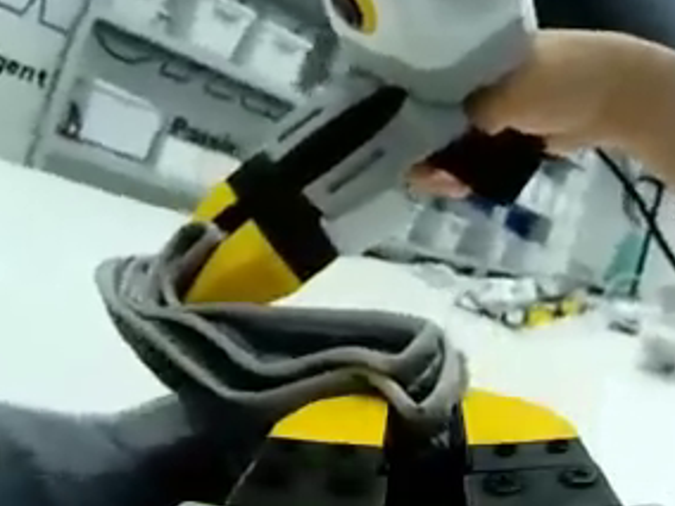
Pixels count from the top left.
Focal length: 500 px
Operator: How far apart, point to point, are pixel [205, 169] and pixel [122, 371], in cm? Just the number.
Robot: 242.6
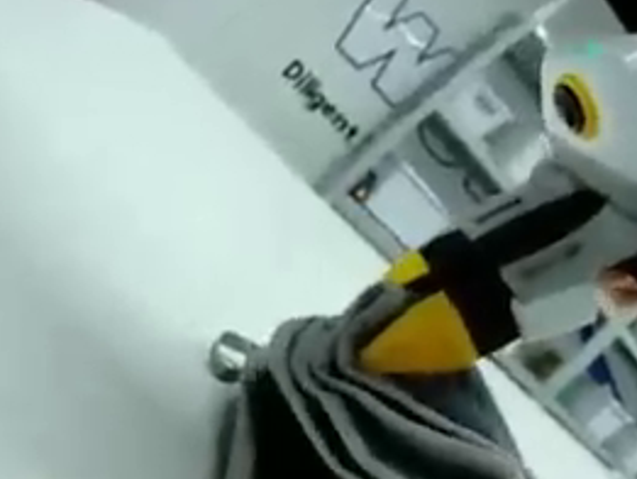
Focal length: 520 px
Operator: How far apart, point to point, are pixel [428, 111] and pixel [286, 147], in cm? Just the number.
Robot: 89.8
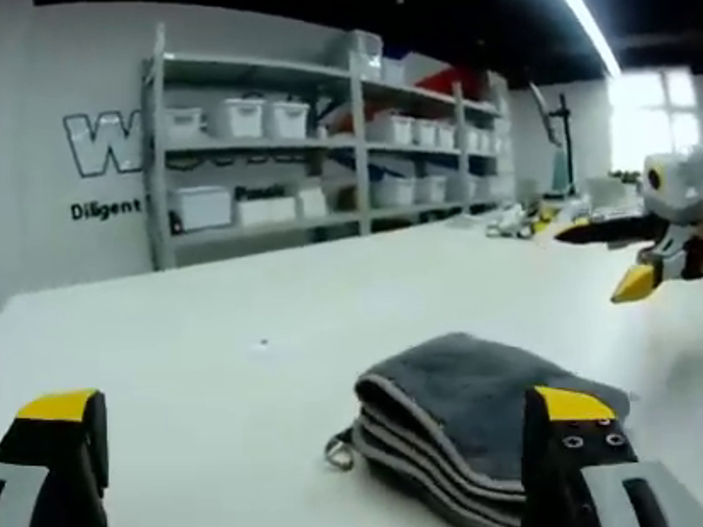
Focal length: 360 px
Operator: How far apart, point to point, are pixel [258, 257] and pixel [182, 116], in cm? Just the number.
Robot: 146.2
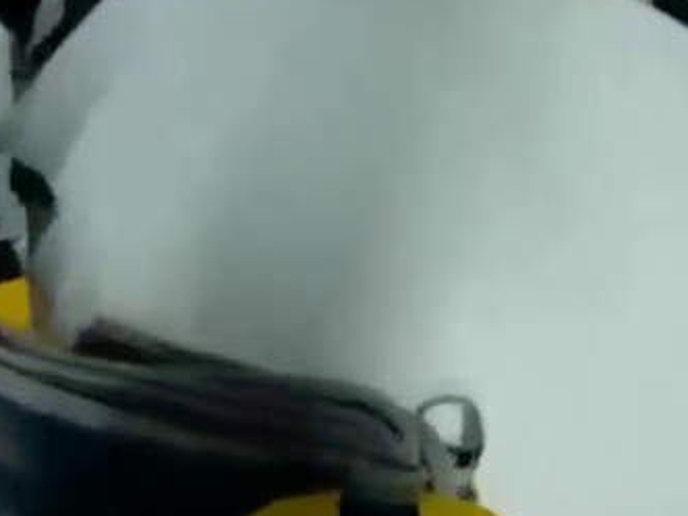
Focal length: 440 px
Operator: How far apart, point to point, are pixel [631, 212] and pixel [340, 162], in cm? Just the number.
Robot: 17.7
